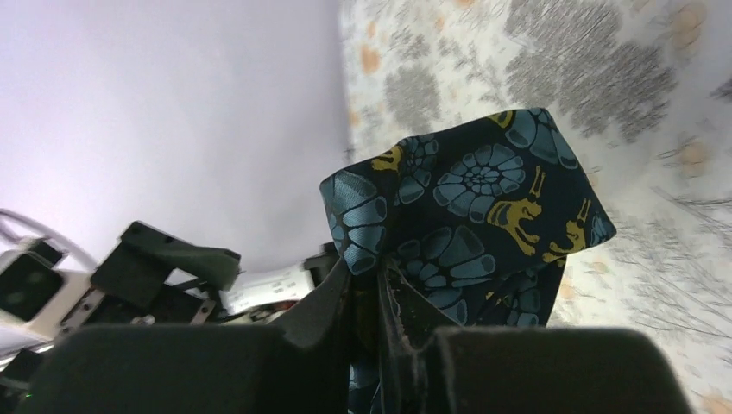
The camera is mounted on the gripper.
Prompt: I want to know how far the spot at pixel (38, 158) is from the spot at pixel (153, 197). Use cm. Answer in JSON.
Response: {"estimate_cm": 18.0}

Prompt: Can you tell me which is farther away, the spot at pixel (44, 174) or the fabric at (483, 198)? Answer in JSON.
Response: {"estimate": "spot at pixel (44, 174)"}

